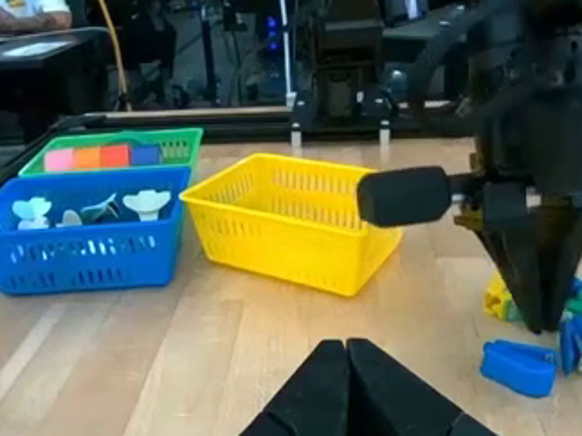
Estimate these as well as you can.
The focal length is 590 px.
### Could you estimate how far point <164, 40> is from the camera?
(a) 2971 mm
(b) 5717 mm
(a) 2971 mm

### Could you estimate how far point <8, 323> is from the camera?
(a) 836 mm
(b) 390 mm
(b) 390 mm

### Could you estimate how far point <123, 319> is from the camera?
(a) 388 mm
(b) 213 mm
(a) 388 mm

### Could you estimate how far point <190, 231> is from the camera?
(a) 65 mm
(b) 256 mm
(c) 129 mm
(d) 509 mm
(d) 509 mm

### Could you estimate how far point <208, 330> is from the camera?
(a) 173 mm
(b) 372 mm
(b) 372 mm

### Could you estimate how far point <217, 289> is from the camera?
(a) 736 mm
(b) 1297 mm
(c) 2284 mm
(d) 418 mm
(d) 418 mm

